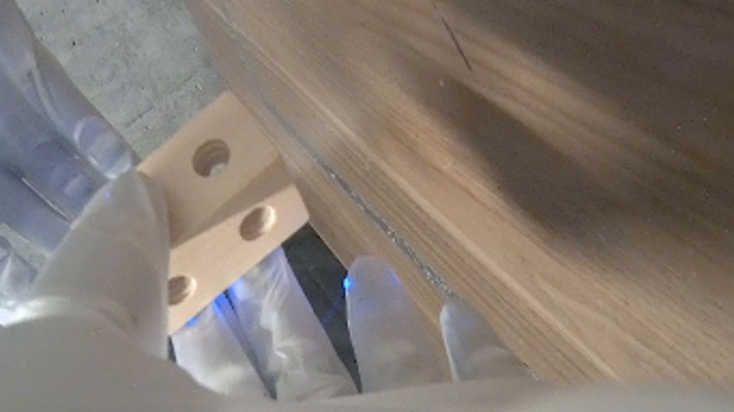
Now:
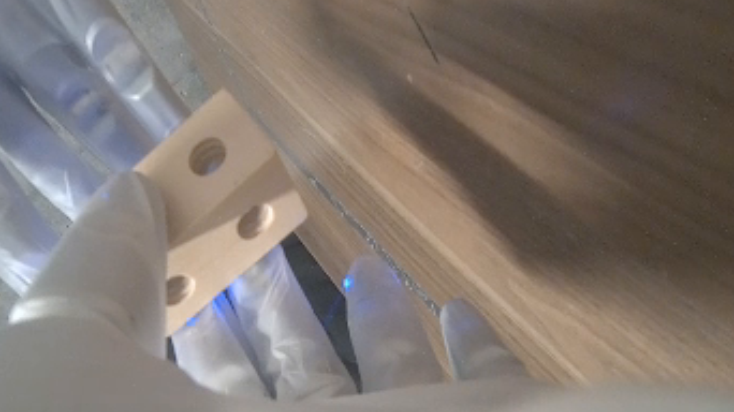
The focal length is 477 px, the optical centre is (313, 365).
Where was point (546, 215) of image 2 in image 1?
[575, 215]
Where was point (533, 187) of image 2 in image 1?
[563, 189]
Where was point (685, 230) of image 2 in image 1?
[716, 234]
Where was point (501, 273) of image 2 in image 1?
[527, 269]
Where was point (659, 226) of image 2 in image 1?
[690, 229]
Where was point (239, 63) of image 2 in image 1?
[257, 58]
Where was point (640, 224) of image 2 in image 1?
[671, 227]
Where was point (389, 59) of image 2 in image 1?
[418, 62]
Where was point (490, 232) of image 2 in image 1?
[517, 230]
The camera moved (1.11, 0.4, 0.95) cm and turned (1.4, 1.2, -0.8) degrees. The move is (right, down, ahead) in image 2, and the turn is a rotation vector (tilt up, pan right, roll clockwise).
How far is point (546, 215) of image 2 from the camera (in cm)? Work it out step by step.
In image 1: (575, 215)
Lens distortion: small, but non-square pixels can throw off triangulation
Estimated depth ≈ 17.4 cm
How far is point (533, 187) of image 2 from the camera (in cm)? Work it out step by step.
In image 1: (563, 189)
Lens distortion: small, but non-square pixels can throw off triangulation
Estimated depth ≈ 17.2 cm
